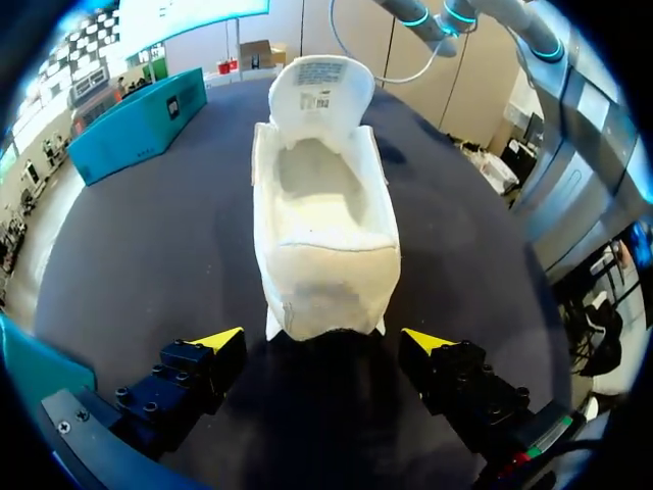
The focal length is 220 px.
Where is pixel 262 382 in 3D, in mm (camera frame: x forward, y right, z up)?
(140, -48, -102)

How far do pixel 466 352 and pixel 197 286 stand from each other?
21.1cm

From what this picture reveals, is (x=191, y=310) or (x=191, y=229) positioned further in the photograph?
(x=191, y=229)

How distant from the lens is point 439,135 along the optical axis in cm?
41.6

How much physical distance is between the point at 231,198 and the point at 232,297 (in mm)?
131

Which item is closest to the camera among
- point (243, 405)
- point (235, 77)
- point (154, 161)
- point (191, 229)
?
point (243, 405)

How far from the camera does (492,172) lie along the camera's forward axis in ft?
5.091

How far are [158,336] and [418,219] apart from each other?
0.309 meters

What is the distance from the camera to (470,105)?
1639mm

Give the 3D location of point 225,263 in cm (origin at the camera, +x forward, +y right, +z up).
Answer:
(19.4, -9.6, -1.3)

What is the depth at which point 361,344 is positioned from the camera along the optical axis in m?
0.161

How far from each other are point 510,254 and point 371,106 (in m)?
0.490

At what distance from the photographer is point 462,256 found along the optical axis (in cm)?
21.6

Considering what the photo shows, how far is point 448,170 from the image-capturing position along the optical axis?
32.0 cm

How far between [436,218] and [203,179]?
1.063 feet

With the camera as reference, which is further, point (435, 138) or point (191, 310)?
point (435, 138)

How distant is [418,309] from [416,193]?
16.6 cm

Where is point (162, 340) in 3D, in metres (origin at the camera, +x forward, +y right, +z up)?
(0.145, -0.149, -0.083)

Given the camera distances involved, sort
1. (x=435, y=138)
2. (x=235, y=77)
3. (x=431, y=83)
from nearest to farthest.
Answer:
(x=435, y=138), (x=235, y=77), (x=431, y=83)

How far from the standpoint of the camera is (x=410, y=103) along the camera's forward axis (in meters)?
1.783

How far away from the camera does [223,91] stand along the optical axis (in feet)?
1.897

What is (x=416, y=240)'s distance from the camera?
0.225 m

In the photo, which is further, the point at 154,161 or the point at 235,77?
the point at 235,77
